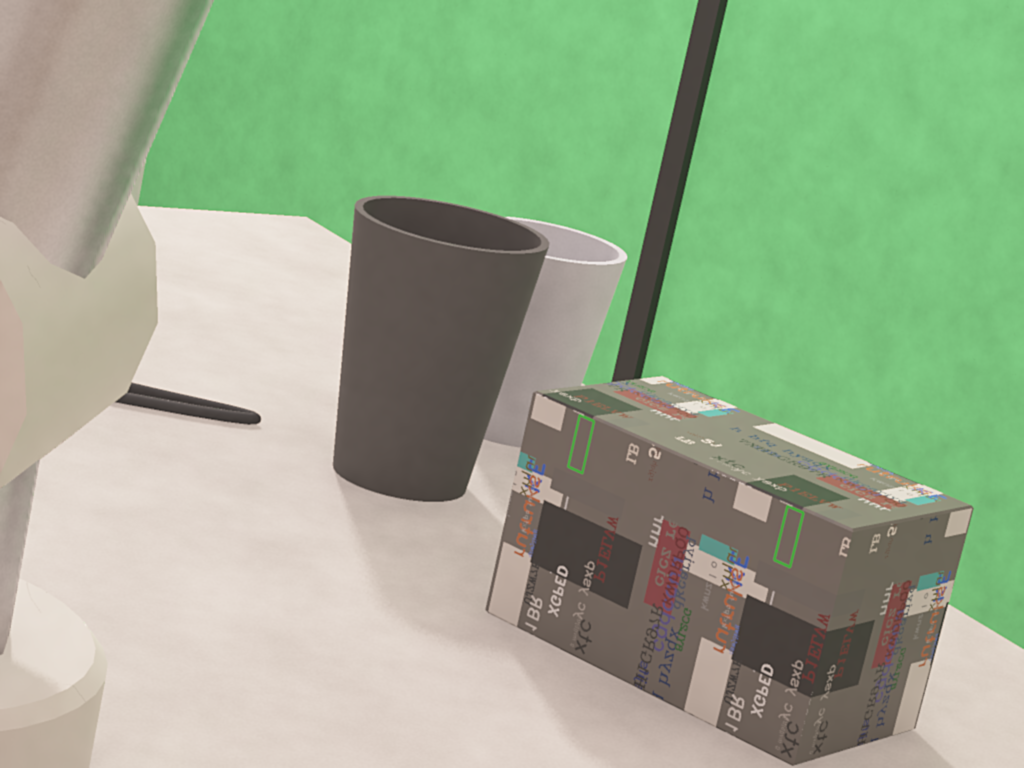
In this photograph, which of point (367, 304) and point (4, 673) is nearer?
point (4, 673)

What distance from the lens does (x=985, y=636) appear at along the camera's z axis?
1065 millimetres

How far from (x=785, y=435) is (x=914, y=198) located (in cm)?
282.0

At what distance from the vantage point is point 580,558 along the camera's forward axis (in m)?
0.949

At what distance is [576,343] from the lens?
1163mm

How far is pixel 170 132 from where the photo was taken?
463.6cm

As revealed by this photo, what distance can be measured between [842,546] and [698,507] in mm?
55

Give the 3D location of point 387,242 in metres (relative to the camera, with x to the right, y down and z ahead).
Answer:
(-0.045, -0.051, 1.048)

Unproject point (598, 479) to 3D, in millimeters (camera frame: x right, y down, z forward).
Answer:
(28, 31, 941)

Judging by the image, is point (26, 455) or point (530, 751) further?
point (530, 751)

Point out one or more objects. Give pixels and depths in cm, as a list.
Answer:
- cup (427, 341): 105.3 cm

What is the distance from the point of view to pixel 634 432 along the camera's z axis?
933 millimetres

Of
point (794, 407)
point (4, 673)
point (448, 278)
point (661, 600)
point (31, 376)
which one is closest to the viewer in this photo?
point (31, 376)

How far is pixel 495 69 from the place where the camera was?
4187 millimetres

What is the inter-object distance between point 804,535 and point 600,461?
0.268 feet

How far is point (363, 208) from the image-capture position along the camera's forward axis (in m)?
1.077

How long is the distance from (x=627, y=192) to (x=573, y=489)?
10.221 feet

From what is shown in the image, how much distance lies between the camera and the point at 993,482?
3.696 meters
